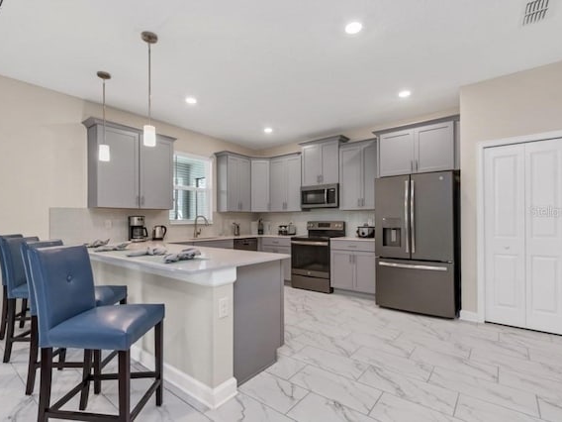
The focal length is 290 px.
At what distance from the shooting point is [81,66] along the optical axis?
294cm

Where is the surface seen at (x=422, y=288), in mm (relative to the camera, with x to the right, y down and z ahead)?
(1732, 950, 3655)

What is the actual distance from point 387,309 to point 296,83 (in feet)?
10.1

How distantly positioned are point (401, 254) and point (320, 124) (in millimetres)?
2438

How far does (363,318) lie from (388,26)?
9.96 ft

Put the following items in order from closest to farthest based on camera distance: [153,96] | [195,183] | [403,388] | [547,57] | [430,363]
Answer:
[403,388] → [430,363] → [547,57] → [153,96] → [195,183]

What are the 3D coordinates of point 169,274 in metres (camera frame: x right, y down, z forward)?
(-0.78, 0.45, 2.04)

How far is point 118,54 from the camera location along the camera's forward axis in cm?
275

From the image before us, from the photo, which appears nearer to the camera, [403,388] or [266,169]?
[403,388]

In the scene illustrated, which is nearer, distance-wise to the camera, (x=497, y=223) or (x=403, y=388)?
(x=403, y=388)

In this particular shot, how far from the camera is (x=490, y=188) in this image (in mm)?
3419

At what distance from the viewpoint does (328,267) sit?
4764mm

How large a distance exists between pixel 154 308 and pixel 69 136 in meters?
3.05

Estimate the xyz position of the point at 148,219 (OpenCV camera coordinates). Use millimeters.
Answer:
(-2027, 129, 4451)

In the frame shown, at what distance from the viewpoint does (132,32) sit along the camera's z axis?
7.94 feet

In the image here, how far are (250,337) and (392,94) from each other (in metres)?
3.30

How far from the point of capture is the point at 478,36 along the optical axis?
257cm

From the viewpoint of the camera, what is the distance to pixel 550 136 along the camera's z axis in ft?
10.1

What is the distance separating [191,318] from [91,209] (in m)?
2.70

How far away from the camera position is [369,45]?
8.76 ft

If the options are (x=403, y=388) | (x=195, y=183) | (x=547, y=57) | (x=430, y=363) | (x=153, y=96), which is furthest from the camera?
(x=195, y=183)

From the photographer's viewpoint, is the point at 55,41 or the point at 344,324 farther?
the point at 344,324

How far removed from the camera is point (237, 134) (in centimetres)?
538
